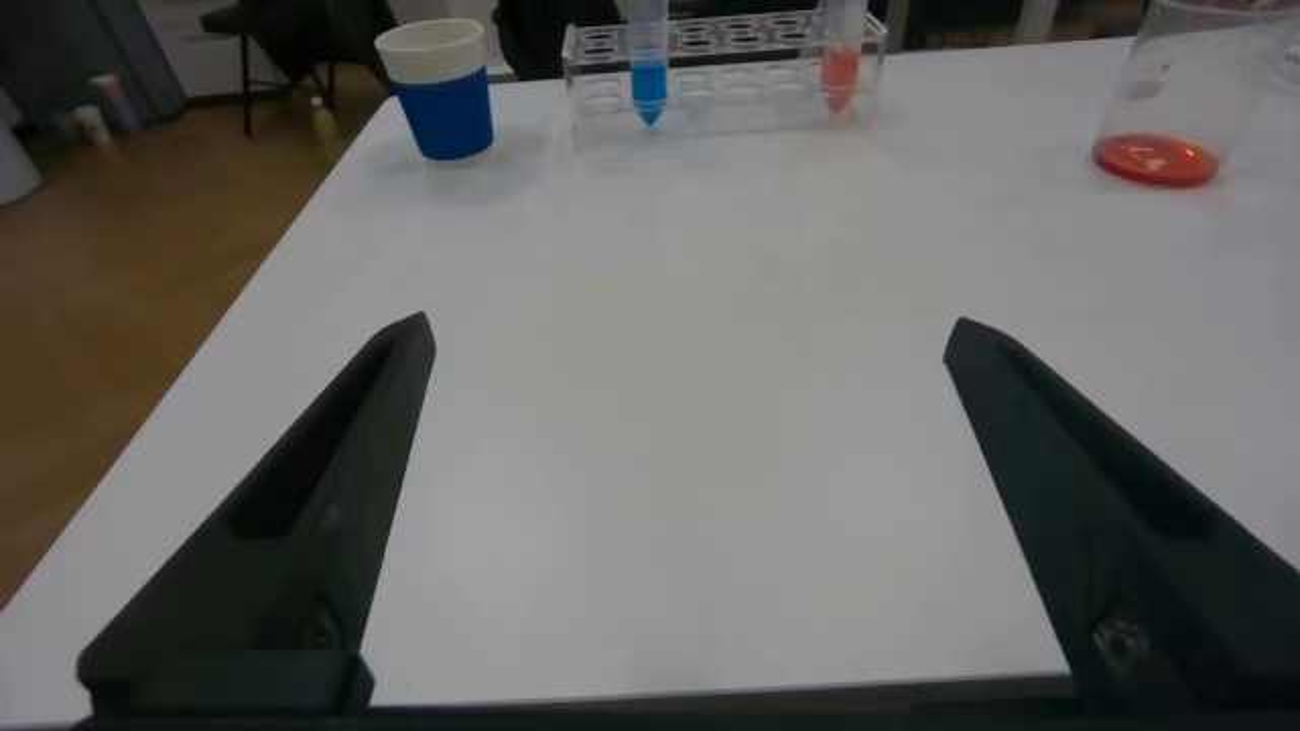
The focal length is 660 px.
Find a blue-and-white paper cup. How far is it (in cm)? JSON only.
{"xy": [435, 70], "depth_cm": 45.6}
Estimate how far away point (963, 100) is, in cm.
54.4
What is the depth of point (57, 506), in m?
1.216
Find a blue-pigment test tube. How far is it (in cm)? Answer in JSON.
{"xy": [646, 102], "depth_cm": 50.9}
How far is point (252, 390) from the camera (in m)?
0.335
